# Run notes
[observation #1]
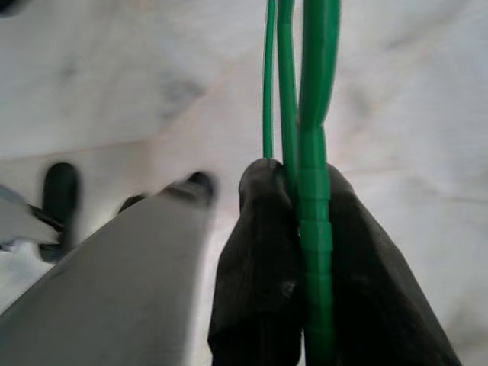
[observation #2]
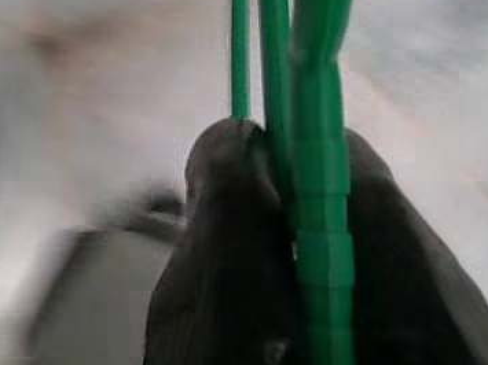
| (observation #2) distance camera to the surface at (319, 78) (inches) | 2.5 |
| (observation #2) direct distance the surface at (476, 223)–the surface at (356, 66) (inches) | 8.3 |
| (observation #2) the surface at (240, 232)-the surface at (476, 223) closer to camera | surface at (240, 232) |
